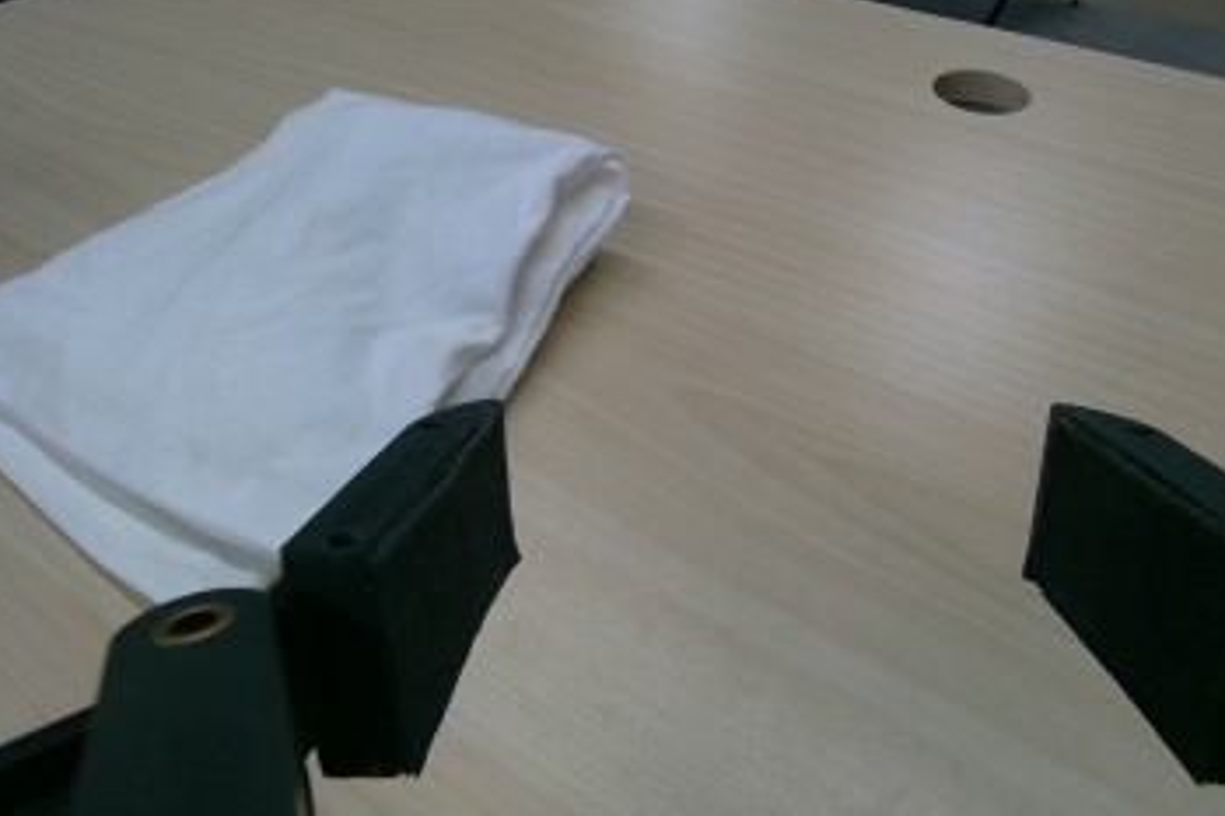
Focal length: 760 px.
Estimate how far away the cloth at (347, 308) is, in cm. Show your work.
True size: about 20.9 cm
Edges: (24, 493), (617, 155)
Size in pixels = sqrt((617 - 24)^2 + (493 - 155)^2) = 683 px
Depth = focal length * true size / size in pixels = 760 * 20.9 / 683 = 23.3 cm
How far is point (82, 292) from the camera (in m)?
0.251
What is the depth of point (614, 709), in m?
0.180
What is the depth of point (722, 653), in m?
0.190
